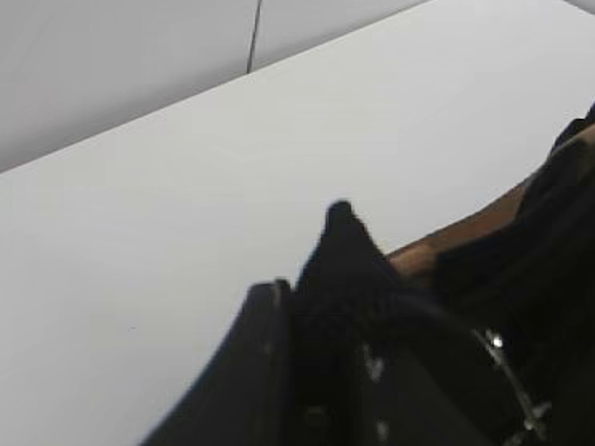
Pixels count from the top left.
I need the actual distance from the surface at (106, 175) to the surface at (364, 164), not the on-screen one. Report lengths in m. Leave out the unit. 0.177
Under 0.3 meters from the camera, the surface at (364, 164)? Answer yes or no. no
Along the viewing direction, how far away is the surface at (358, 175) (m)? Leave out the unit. 0.540
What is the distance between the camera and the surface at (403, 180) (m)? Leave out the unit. 0.547
